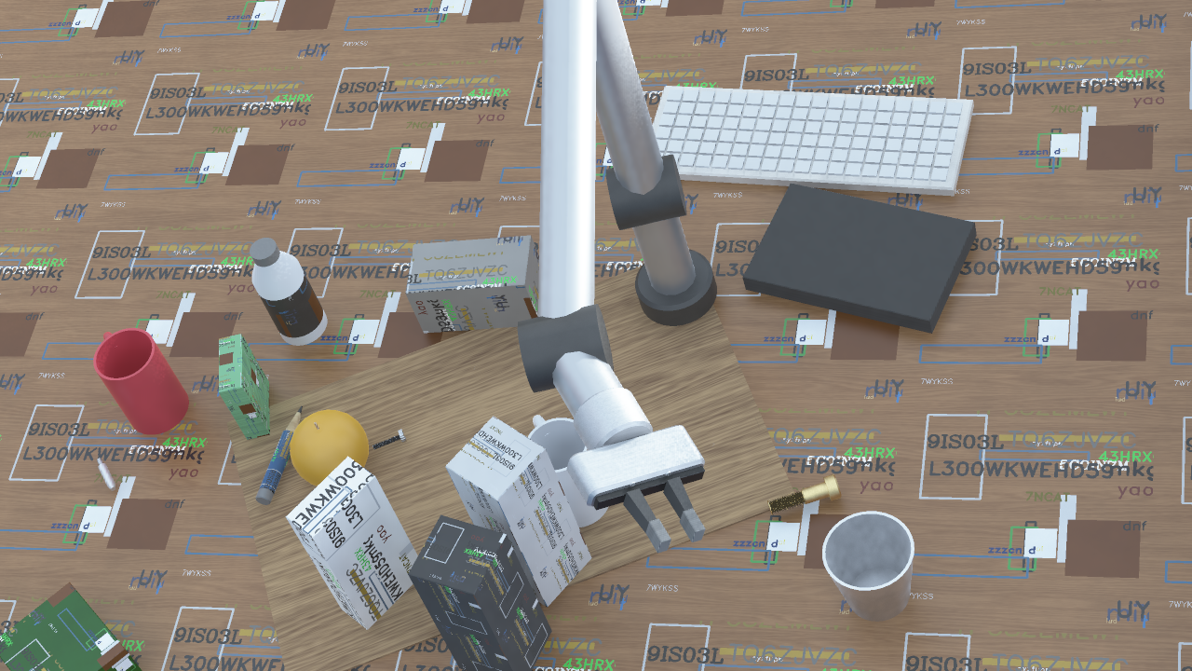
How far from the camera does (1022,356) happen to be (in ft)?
7.747

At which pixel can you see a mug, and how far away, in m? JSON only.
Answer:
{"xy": [141, 380], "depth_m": 2.482}

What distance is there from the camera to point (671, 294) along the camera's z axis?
246.0 cm

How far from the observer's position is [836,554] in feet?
7.239

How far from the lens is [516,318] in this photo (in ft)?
8.247

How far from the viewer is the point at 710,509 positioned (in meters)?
2.331

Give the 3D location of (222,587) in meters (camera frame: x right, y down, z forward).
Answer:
(-0.388, 0.262, 2.409)

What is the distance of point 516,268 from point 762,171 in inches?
11.96

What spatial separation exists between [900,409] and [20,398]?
1000 millimetres

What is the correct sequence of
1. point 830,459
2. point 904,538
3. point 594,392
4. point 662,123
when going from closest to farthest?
1. point 594,392
2. point 904,538
3. point 830,459
4. point 662,123

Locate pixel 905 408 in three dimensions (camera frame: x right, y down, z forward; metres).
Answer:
(0.314, 0.074, 2.355)

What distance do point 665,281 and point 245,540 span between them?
51.9cm

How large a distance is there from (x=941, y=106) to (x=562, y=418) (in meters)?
0.591

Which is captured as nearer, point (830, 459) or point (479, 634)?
point (479, 634)

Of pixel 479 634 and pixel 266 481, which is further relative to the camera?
pixel 266 481

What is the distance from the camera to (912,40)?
2655 mm

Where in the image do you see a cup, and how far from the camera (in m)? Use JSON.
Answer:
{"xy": [871, 563], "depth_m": 2.243}

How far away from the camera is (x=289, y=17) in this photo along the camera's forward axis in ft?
9.553

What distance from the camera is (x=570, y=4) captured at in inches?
82.19
